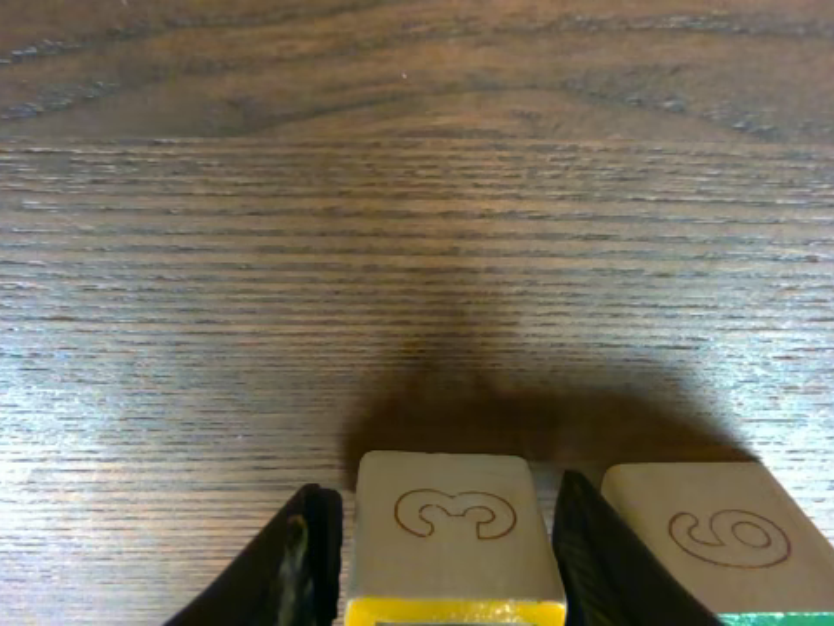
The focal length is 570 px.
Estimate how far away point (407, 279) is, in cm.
8.6
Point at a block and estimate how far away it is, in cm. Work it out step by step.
Position in the image: (454, 566)
Opposite edges: (355, 539), (546, 539)
Size in pixels = 546 - 355 = 191 px
Physical size ≈ 2.8 cm
Depth = focal length × physical size / size in pixels = 570 × 2.8 / 191 = 8.4 cm
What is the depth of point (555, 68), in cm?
7.4
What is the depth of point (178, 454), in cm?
9.9
